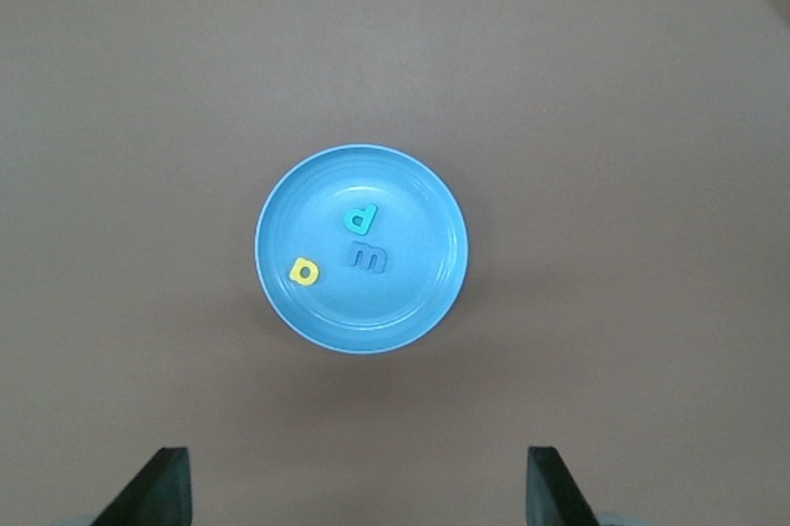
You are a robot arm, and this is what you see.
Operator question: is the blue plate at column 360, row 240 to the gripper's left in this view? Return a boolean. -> true
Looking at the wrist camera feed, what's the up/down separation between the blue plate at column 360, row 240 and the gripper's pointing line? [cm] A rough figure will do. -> up: 3
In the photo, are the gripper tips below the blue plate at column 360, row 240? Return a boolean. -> true
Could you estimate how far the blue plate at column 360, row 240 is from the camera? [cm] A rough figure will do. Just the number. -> 55
